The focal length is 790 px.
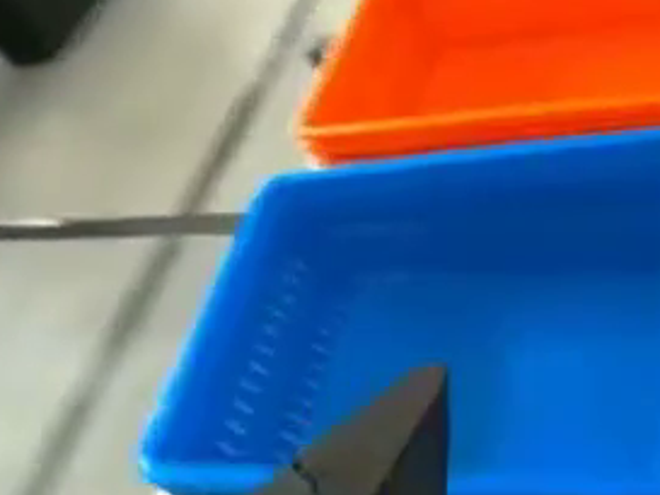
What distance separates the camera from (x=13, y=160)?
3.008 metres

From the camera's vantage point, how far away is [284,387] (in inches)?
10.73

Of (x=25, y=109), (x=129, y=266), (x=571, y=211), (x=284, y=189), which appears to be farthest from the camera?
(x=25, y=109)

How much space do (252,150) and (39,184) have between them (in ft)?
2.697

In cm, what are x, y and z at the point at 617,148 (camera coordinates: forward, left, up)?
(21.7, -8.3, 2.9)

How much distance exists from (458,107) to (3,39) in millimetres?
3432

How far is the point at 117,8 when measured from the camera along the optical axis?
3471 millimetres

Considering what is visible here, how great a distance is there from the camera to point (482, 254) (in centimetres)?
27.6

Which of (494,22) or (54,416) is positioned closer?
(494,22)

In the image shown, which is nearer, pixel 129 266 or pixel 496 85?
pixel 496 85

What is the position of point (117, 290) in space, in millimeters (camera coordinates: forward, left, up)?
(2235, 538, -117)

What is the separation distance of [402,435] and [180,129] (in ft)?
8.661

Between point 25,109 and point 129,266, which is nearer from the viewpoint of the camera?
point 129,266

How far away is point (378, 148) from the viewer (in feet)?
0.914

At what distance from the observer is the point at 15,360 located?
88.13 inches

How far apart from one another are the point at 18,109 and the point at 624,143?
3.303 m

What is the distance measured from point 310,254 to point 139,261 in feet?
6.695

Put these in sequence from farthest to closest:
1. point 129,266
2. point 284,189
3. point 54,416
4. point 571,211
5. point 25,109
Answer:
point 25,109 > point 129,266 > point 54,416 > point 284,189 > point 571,211

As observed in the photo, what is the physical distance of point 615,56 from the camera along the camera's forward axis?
314mm

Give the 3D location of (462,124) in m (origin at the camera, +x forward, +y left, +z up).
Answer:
(0.256, -0.044, 0.041)

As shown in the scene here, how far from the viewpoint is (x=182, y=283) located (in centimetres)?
213.3

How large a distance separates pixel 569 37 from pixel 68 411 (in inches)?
74.19

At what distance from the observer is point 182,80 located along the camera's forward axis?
9.323 ft
